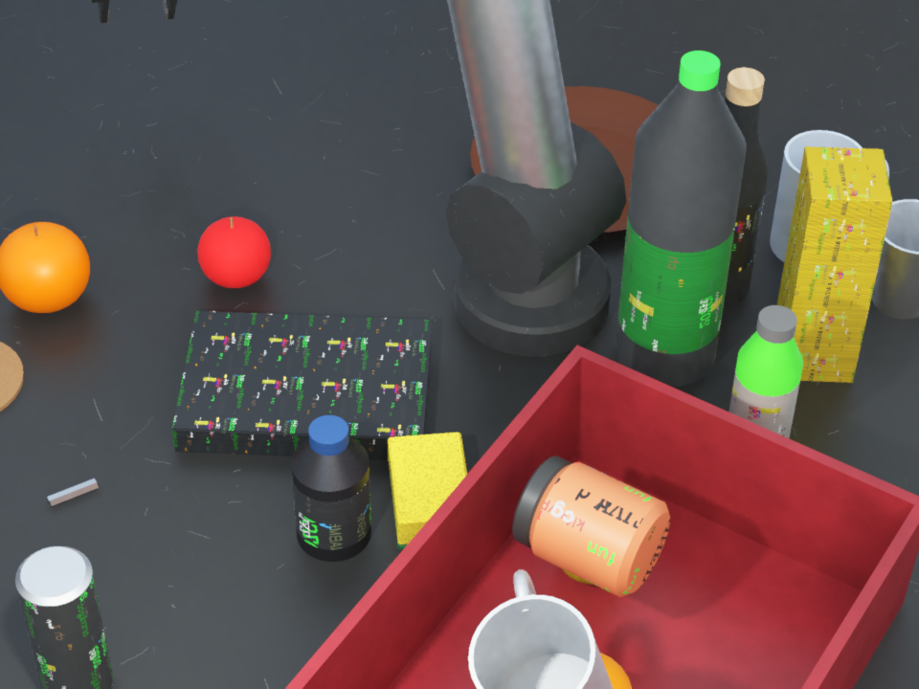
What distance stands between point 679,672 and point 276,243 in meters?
0.587

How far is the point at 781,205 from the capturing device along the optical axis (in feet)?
5.731

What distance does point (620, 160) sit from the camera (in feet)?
6.150

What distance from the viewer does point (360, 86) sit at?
6.432 ft

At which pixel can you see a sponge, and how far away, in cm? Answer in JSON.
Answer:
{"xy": [422, 477], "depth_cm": 153.8}

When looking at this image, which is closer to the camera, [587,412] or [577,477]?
[577,477]

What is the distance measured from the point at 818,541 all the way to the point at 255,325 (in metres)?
0.517

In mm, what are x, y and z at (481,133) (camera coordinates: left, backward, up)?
(-18, -1584, 173)

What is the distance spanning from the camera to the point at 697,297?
1591mm

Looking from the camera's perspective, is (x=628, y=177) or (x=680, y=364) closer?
(x=680, y=364)

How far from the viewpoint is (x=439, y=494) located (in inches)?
60.07

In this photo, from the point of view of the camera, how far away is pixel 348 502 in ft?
4.846

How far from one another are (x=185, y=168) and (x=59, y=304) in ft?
0.775

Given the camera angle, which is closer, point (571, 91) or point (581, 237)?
point (581, 237)

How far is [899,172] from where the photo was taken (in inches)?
73.71

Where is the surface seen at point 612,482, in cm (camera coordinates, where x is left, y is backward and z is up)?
(-11.2, -141.2, -10.1)

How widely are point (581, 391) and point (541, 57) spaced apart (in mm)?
269

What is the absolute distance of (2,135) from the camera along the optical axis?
74.72 inches
